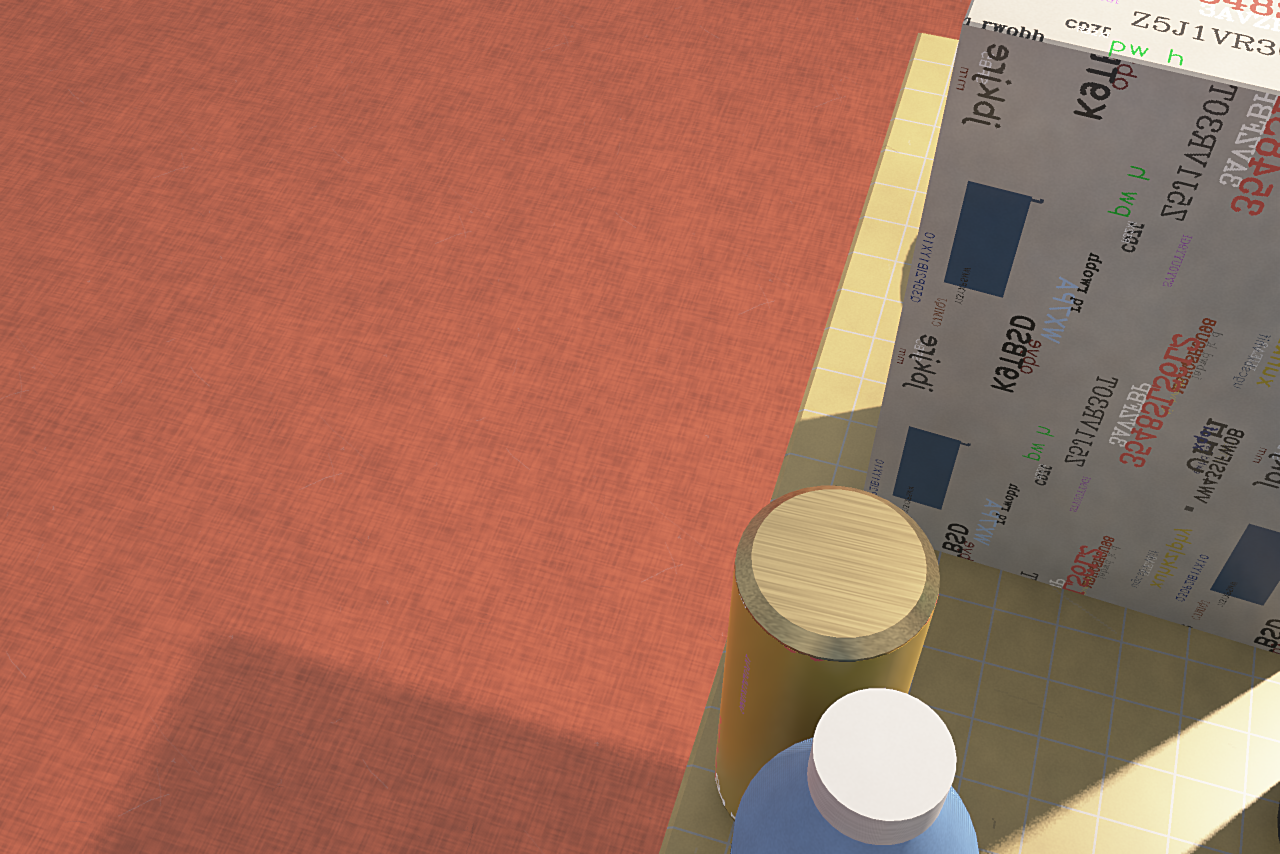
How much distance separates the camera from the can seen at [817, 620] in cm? The can seen at [817, 620] lies at roughly 37.1cm from the camera.
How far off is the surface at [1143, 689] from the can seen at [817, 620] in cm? Going straight from the can seen at [817, 620] to the surface at [1143, 689] covers 19.2cm.
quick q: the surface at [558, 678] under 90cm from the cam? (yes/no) no
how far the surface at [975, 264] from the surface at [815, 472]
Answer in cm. The 3D distance between the surface at [975, 264] and the surface at [815, 472] comes to 15.3cm.
